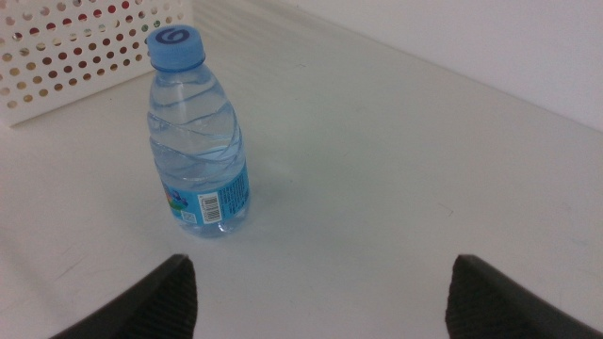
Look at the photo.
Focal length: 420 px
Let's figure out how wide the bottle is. 6.0 cm.
